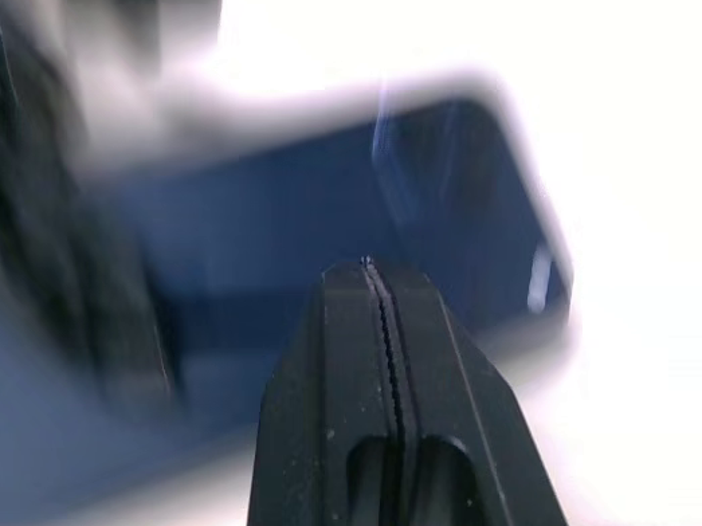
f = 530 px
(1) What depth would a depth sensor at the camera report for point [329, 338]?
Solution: 2.7 inches
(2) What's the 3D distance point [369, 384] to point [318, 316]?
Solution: 0.5 inches
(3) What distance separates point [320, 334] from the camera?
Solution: 2.7 inches
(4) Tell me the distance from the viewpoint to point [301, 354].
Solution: 2.7 inches
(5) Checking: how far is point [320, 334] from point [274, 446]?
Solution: 0.6 inches
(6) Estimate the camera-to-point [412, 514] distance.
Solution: 2.5 inches
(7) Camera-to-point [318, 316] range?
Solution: 2.9 inches
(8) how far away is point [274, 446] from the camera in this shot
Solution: 2.3 inches
